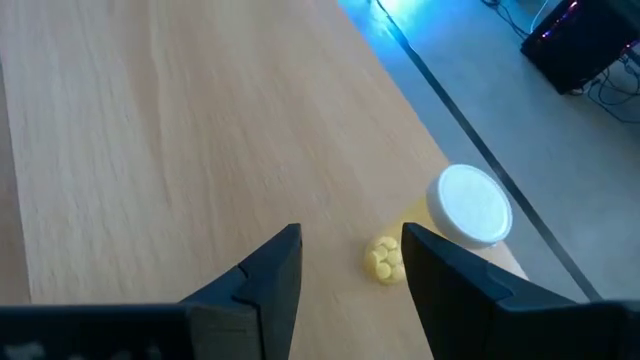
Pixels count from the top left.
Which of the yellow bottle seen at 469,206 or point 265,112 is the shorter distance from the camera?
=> The yellow bottle seen at 469,206 is in front.
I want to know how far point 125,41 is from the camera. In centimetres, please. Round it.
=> 17 cm, roughly.
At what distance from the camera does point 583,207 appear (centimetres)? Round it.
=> About 166 cm from the camera.
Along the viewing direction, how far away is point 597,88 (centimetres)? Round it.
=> 229 cm, roughly.
